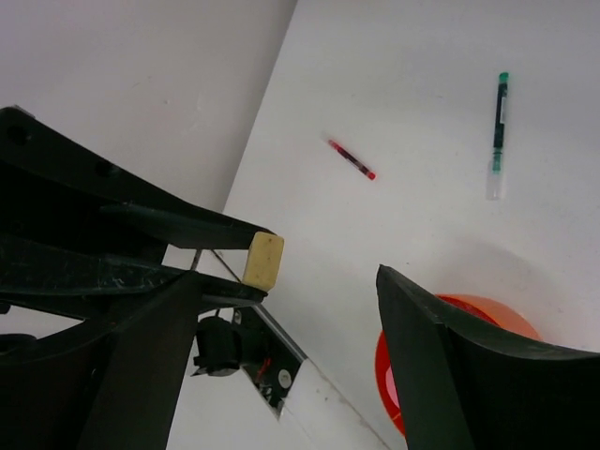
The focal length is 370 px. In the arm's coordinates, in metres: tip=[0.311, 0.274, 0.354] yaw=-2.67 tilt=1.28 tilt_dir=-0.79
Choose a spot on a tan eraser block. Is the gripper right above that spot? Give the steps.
Tan eraser block: at (265, 252)
Going straight down, the gripper lands at: (536, 304)
Gap right in the image ~ -0.010 m
Gap up in the image ~ 0.011 m
Image right, in the arm's axes = (cos(yaw), sin(yaw)) = (cos(-2.67), sin(-2.67)) = (-0.891, -0.454)
Image up, in the arm's axes = (-sin(yaw), cos(yaw)) = (0.454, -0.891)
Move = gap right * image right + gap up * image up = -0.010 * (-0.891, -0.454) + 0.011 * (0.454, -0.891) = (0.014, -0.005) m
New position = tip + move = (0.311, 0.274) + (0.014, -0.005) = (0.325, 0.269) m
Length of the move = sqrt(0.014**2 + (-0.005)**2) = 0.015 m
Lined up (within 0.02 m)? 0.015 < 0.02, so yes
